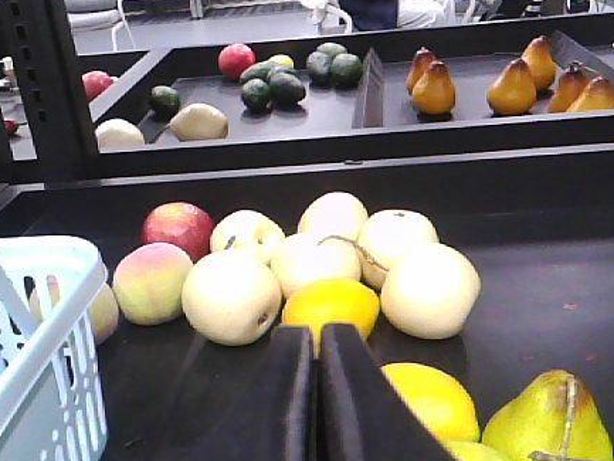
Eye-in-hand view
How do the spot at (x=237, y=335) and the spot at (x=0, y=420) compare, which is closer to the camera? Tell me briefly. The spot at (x=0, y=420).
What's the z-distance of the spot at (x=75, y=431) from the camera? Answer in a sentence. The depth is 45.6 cm.
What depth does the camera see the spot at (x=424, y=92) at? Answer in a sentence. It's about 115.5 cm away.
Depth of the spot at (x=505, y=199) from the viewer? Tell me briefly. Roughly 81.9 cm from the viewpoint.
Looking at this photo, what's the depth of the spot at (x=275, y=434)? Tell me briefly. Approximately 8.3 cm.
